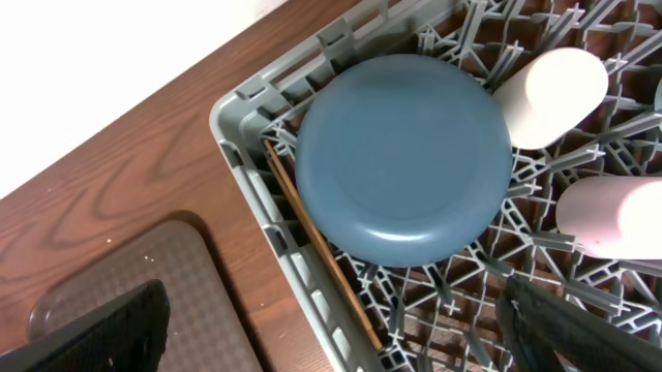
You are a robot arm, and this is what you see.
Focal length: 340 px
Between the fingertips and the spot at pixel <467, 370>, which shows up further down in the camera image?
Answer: the spot at pixel <467, 370>
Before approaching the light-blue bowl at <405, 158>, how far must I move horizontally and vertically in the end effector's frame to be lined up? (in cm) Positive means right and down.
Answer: [+6.2, +2.2]
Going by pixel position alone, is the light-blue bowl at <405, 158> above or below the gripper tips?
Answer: above
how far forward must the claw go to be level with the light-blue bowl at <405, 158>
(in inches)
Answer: 7.3
